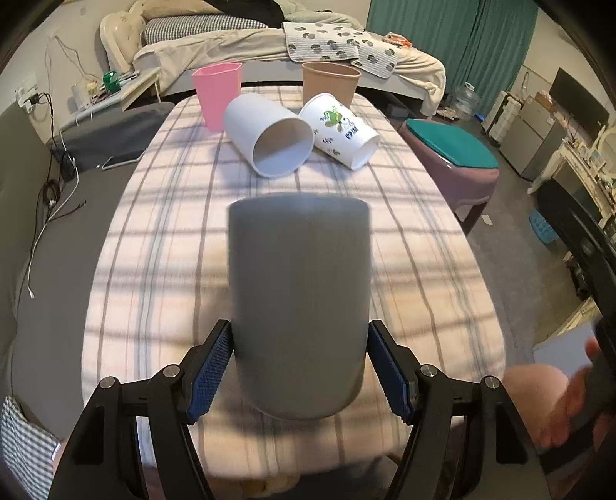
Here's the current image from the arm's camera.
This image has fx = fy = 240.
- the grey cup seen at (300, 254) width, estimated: 6 cm.
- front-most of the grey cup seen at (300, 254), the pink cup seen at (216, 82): The grey cup.
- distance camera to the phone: 54 cm.
